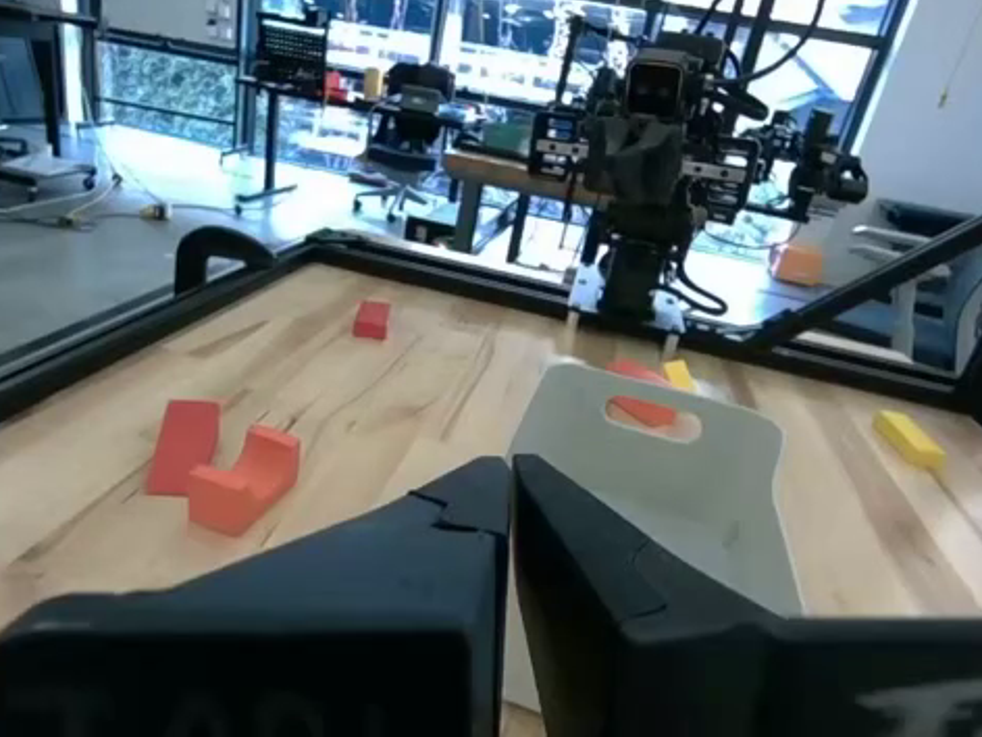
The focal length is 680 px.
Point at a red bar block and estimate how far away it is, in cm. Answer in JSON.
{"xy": [234, 496], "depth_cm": 33.7}
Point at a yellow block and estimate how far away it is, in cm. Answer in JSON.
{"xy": [893, 425], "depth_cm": 59.1}
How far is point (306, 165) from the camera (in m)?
4.73
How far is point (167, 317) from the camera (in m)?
0.55
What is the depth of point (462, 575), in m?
0.07
